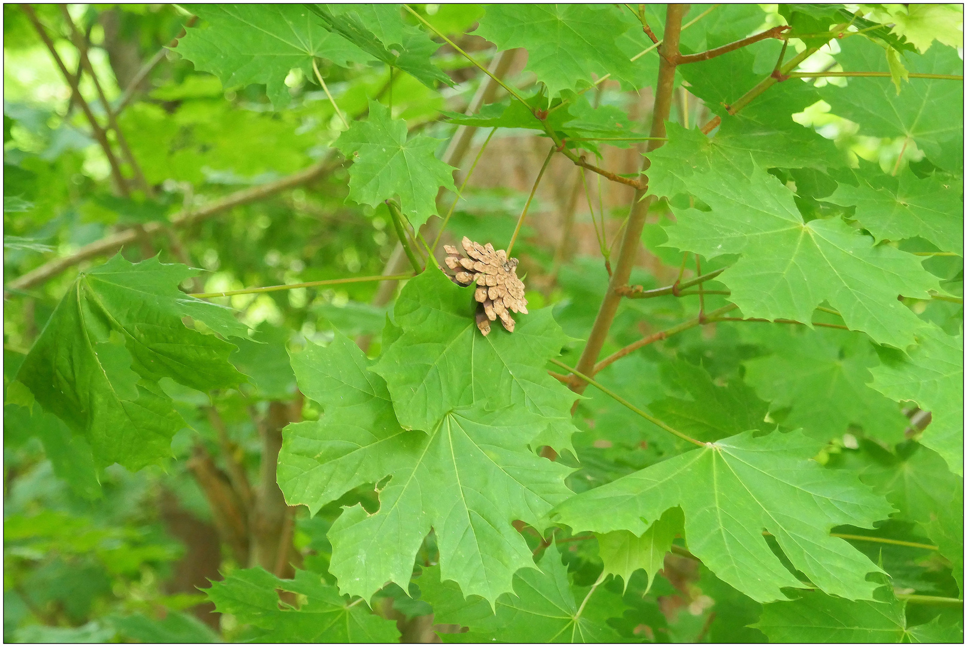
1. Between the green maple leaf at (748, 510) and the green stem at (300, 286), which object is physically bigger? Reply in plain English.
The green maple leaf, by longest dimension.
